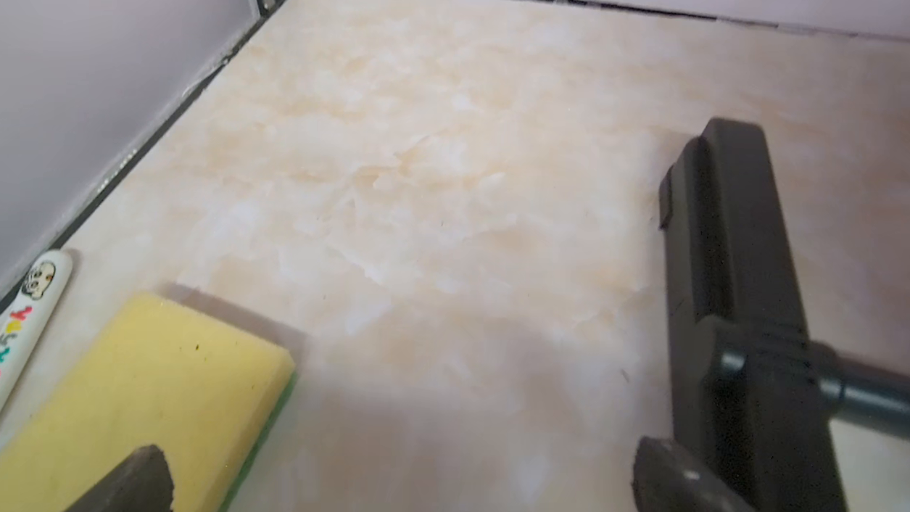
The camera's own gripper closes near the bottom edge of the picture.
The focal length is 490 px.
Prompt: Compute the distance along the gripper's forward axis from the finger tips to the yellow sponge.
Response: 6.3 cm.

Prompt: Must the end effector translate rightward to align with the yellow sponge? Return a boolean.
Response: False

